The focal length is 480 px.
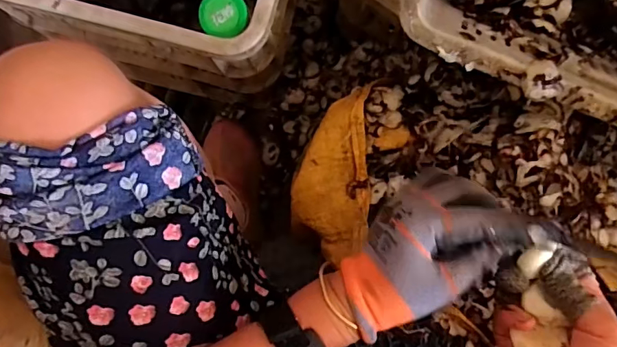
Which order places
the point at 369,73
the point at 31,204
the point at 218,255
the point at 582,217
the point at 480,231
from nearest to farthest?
the point at 31,204, the point at 480,231, the point at 218,255, the point at 582,217, the point at 369,73

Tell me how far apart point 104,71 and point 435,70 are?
0.349 m

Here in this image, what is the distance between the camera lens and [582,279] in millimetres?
337

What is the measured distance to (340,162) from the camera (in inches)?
20.11

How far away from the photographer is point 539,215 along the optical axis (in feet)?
1.436

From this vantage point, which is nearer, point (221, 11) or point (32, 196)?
point (32, 196)

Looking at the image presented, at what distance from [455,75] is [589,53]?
5.00 inches

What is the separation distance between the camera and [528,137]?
0.424 meters

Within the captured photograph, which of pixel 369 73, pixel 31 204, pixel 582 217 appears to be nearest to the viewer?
pixel 31 204

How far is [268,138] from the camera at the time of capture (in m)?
0.751

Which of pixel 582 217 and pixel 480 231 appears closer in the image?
pixel 480 231

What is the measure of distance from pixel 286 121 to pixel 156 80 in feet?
0.683

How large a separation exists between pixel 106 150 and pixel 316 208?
0.268m

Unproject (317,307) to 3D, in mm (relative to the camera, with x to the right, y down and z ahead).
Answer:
(6, 89, 317)

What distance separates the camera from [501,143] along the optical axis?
44.6cm

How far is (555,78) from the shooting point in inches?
15.38

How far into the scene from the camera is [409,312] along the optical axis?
31.4cm

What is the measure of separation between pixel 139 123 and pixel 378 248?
0.567ft

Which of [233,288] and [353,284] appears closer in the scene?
[353,284]

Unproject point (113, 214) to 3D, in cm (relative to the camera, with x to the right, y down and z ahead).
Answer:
(-11.4, 2.4, 27.9)

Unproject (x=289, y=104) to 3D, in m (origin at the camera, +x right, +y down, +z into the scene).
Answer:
(-0.029, -0.103, 0.722)

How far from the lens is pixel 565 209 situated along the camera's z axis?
17.40 inches
